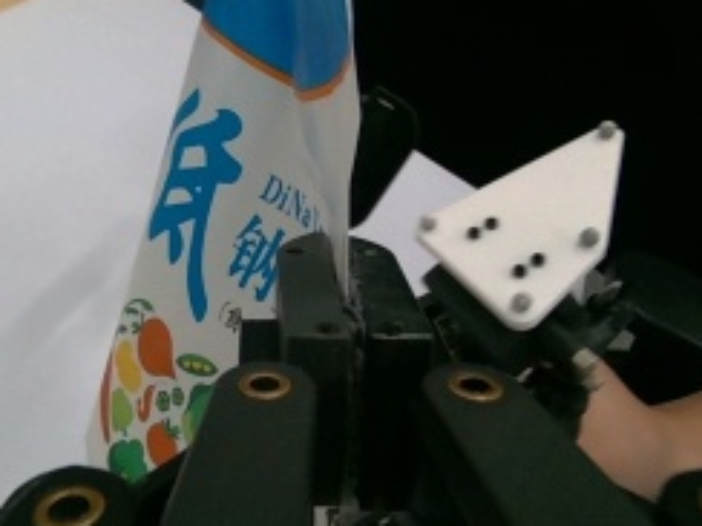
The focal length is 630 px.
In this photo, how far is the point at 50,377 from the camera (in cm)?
29.4

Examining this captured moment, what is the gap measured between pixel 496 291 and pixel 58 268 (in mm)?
246

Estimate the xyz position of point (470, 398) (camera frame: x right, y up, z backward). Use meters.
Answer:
(0.014, -0.016, -0.074)

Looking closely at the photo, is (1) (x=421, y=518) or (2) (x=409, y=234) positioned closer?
(1) (x=421, y=518)

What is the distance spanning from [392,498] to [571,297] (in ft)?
0.468

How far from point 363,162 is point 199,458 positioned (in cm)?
25.3

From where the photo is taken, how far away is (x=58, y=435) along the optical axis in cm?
28.0

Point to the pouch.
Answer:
(234, 208)

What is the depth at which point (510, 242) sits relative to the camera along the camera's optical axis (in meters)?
0.212

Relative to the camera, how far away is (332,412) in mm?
84

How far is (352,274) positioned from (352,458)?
0.031 metres

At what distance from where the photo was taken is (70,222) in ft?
1.167

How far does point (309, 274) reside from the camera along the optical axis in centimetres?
10.3

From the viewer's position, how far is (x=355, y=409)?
8.7cm

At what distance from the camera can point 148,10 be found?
1.732 feet

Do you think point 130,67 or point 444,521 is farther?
point 130,67

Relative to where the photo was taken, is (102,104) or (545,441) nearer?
(545,441)

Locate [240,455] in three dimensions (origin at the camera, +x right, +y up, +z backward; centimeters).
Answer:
(-1.1, -1.9, -6.2)
